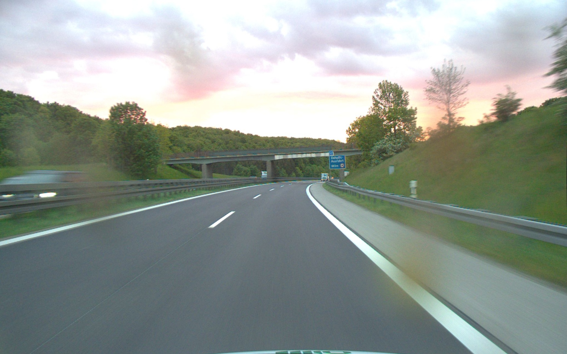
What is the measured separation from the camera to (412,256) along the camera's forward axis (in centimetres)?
923

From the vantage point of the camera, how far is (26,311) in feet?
17.3

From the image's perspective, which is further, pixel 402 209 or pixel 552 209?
pixel 402 209

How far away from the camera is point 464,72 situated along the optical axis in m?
49.4

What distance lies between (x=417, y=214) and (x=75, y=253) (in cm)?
1084

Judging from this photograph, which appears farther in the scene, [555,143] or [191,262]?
[555,143]

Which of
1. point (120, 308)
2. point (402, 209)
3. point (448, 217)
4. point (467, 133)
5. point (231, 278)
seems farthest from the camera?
point (467, 133)

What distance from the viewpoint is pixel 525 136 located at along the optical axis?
24.5 meters

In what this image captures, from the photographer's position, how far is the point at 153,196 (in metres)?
26.5

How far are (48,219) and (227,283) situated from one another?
10378mm

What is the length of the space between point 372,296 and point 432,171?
91.4 feet

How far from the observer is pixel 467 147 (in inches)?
1287

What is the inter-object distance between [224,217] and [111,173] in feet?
184

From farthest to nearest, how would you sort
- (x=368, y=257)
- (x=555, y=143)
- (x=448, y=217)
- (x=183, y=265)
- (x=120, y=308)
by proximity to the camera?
(x=555, y=143), (x=448, y=217), (x=368, y=257), (x=183, y=265), (x=120, y=308)

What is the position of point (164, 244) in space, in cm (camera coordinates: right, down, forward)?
(-267, 145, 1029)

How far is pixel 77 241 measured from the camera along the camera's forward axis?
10.5 meters

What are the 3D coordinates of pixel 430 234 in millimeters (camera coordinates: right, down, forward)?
(3731, 1504, 12504)

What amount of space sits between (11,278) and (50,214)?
9.44 meters

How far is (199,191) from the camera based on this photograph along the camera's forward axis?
37.0 m

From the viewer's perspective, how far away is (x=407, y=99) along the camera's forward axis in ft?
242

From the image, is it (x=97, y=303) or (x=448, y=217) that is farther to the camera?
(x=448, y=217)

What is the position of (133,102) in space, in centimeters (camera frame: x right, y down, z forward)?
(-2470, -1098, 7621)

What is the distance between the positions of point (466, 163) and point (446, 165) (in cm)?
332
